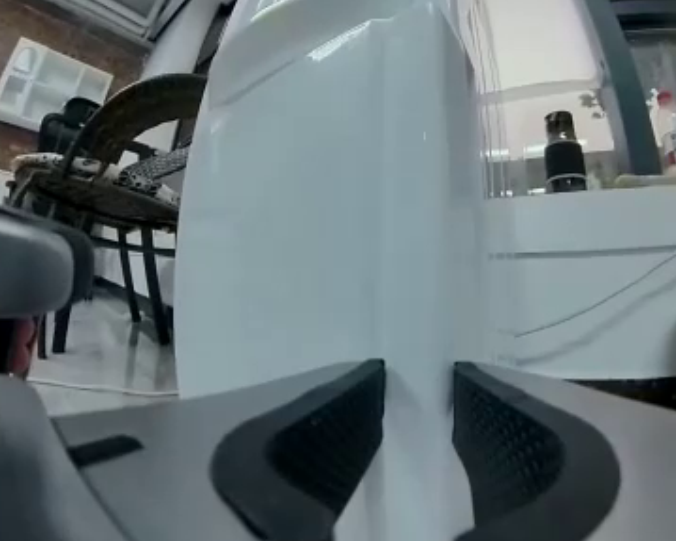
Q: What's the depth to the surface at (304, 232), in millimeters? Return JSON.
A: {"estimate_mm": 156}
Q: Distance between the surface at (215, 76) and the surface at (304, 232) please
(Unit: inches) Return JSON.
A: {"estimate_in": 6.5}
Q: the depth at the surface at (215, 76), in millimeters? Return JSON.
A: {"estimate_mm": 203}
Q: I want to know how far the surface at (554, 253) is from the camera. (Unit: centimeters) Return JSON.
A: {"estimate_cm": 32.7}
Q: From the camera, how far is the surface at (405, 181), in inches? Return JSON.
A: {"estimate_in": 4.4}
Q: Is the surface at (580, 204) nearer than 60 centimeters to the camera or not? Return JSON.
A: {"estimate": true}
